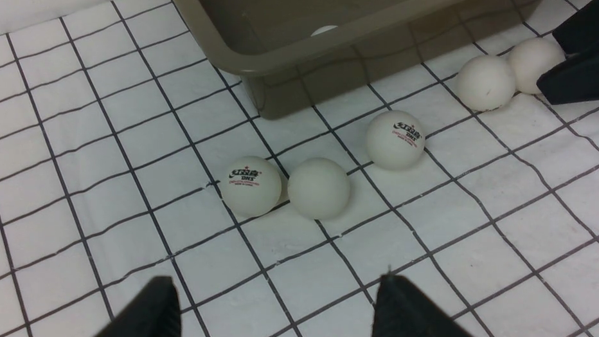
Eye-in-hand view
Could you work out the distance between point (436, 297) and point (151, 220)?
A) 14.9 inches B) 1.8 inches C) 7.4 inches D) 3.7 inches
C)
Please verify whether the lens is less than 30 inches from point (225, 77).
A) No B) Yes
B)
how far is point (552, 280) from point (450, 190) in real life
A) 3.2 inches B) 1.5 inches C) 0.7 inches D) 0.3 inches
A)
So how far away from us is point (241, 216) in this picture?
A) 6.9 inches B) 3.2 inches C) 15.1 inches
C)
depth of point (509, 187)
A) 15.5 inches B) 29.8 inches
A)
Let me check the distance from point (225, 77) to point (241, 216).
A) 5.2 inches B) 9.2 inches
A)
